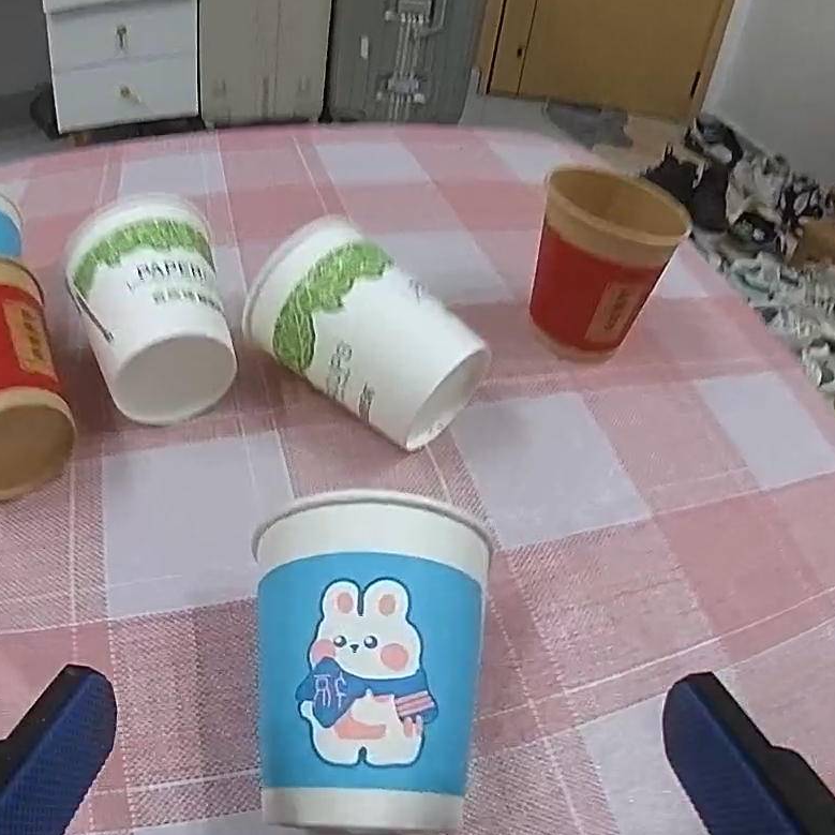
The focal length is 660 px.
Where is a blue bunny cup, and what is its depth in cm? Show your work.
Pixel: (372, 585)
Edge pixels: (258, 650), (478, 672)
Span in pixels = √((478 − 258)² + (672 − 650)²) = 221 px
Actual span ≈ 5.8 cm
Depth = focal length × actual span ÷ span in pixels = 660 × 5.8 ÷ 221 = 17.3 cm
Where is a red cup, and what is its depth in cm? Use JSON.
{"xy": [610, 232], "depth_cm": 26.2}
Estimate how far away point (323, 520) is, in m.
0.172
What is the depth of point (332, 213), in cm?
39.8
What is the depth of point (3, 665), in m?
0.196
